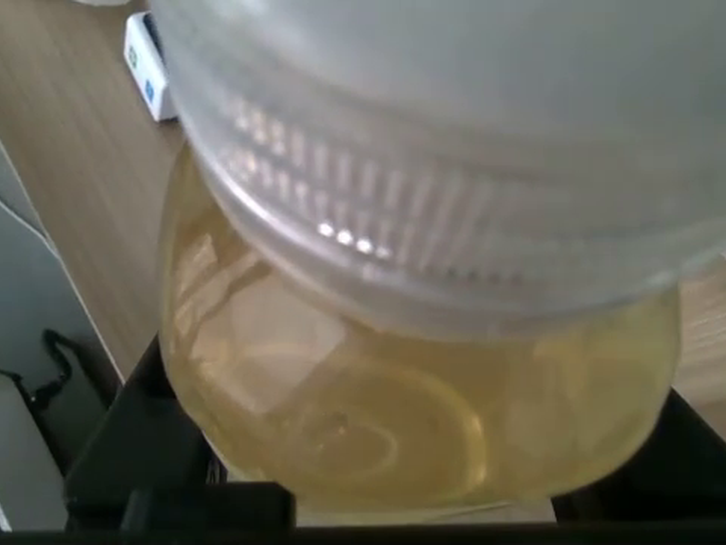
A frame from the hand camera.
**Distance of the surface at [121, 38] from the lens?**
~53.4 cm

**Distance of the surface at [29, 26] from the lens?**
~49.4 cm

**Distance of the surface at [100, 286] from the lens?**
~40.3 cm

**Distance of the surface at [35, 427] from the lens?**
~83.6 cm

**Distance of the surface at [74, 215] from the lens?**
~42.4 cm

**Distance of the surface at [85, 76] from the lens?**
~49.3 cm

